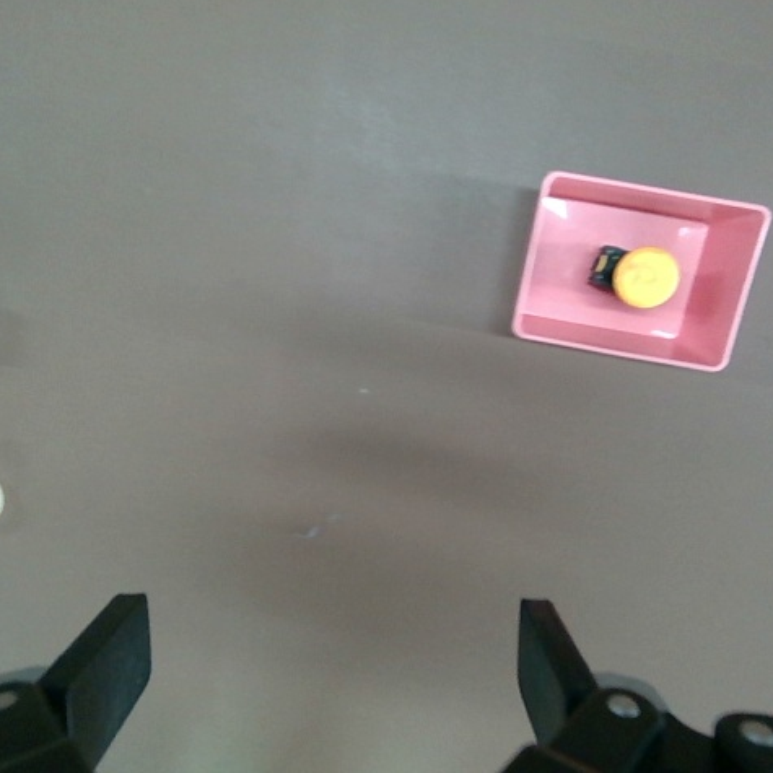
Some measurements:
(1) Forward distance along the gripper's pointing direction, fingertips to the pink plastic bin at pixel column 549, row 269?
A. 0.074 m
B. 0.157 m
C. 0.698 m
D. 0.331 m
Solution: D
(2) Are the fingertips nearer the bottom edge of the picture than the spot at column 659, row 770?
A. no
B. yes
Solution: A
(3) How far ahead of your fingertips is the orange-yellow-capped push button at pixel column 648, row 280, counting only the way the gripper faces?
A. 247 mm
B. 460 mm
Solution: A
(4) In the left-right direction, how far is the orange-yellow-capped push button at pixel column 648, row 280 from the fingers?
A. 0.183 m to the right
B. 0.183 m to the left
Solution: A
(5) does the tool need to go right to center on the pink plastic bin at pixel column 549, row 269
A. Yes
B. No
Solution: A
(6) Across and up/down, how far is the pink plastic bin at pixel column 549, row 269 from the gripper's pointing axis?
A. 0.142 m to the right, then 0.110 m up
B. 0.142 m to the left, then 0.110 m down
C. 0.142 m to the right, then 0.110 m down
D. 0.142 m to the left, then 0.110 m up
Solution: A
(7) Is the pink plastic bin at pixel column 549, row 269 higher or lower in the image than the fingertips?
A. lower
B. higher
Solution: B
